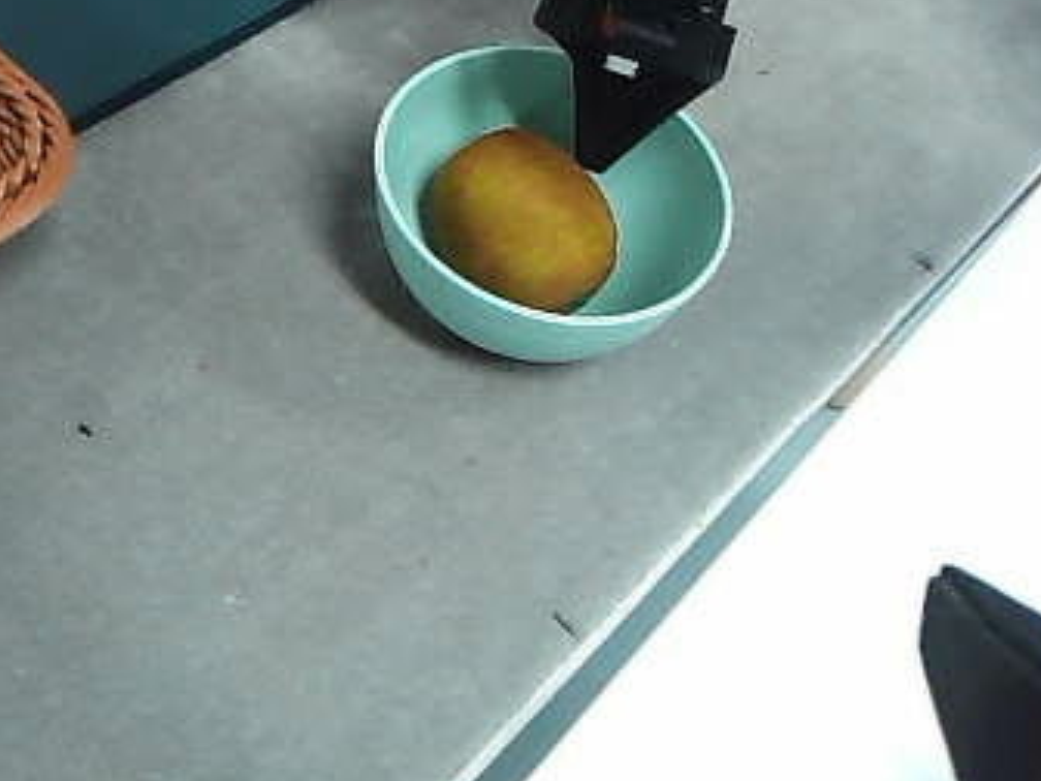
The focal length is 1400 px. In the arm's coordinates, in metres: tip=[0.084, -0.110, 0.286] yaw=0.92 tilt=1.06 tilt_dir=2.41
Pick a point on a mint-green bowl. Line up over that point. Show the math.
Mint-green bowl: at (670, 283)
Going straight down, the gripper lands: below the picture
Offset right in the picture ≈ 0.120 m
Offset up in the picture ≈ 0.238 m
Picture right, in the arm's axes = (cos(yaw), sin(yaw)) = (cos(0.92), sin(0.92)) = (0.606, 0.796)
Picture up, in the arm's axes = (-sin(yaw), cos(yaw)) = (-0.796, 0.606)
Move = offset right · picture right + offset up · picture up = 0.120 · (0.606, 0.796) + 0.238 · (-0.796, 0.606) = (-0.117, 0.240) m
New position = tip + move = (0.084, -0.110) + (-0.117, 0.240) = (-0.033, 0.130) m
Length of the move = √((-0.117)² + 0.240²) = 0.267 m
Already lined up (within 0.02 m)? 0.267 ≥ 0.02, so no
